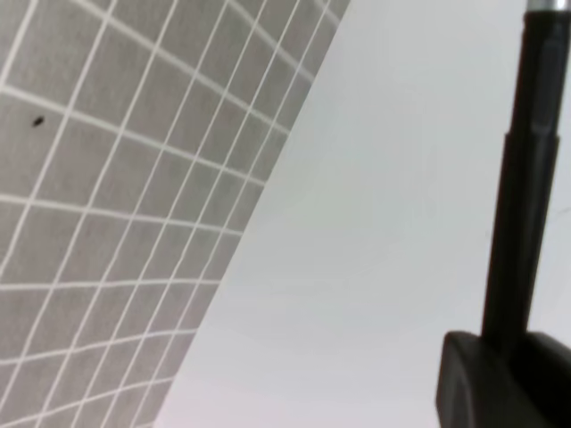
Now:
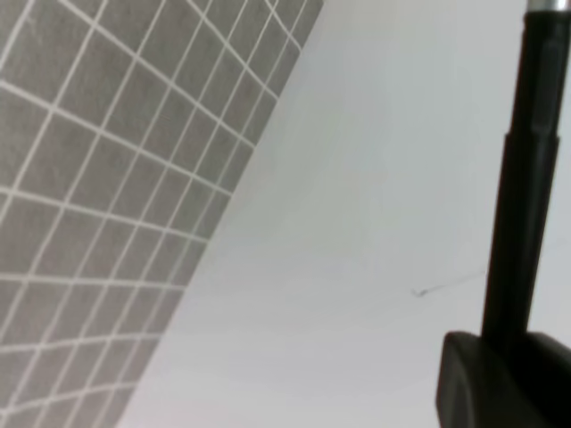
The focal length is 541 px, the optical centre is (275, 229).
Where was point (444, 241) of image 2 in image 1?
hidden
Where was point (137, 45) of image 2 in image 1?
out of view
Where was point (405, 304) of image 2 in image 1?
[478, 247]
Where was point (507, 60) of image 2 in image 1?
out of view
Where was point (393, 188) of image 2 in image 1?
[467, 121]
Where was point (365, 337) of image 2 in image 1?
[432, 282]
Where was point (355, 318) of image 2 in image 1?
[421, 262]
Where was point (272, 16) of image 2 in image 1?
out of view
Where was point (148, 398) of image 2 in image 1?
[205, 342]
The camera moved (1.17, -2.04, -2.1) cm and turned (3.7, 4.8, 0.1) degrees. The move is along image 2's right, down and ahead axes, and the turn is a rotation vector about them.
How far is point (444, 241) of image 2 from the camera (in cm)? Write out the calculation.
Match in image 1: hidden, so can't triangulate
Estimated depth ≈ 41.8 cm
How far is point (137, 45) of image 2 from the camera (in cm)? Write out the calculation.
Match in image 1: out of view, so can't triangulate
Estimated depth ≈ 31.3 cm
